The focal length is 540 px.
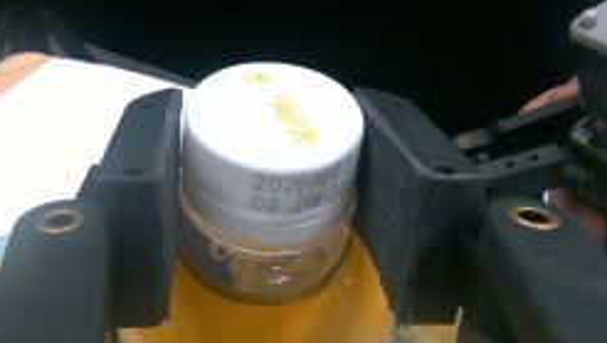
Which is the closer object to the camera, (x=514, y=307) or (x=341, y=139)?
(x=514, y=307)

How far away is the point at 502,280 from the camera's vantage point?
0.072 meters

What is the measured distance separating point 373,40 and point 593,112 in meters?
0.832

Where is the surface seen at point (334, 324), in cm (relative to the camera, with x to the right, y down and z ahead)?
(0.5, 2.8, 10.3)

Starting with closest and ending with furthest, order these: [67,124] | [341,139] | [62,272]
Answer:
[62,272]
[341,139]
[67,124]

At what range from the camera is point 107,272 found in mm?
64

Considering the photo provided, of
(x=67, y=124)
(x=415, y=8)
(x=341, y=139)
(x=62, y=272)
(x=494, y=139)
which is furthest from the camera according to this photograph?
(x=415, y=8)

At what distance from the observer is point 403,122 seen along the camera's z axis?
0.096 m

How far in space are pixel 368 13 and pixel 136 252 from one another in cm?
98.7

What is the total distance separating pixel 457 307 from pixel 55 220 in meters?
0.063

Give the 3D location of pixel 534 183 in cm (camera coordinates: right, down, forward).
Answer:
(9.8, 0.5, 24.6)

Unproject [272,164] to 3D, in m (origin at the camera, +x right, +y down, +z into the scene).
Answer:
(-0.005, -0.001, 0.087)

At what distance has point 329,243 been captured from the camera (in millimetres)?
99

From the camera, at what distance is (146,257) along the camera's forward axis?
0.078 metres

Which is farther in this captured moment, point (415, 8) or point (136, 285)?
point (415, 8)

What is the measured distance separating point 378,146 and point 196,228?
3.5 centimetres

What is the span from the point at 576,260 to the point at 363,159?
0.041 meters

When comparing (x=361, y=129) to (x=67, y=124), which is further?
(x=67, y=124)

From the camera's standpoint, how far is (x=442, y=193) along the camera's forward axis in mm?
79

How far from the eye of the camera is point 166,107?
0.324ft

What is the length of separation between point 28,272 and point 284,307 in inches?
1.96

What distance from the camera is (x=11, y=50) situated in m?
1.312

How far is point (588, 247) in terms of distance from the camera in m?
0.073
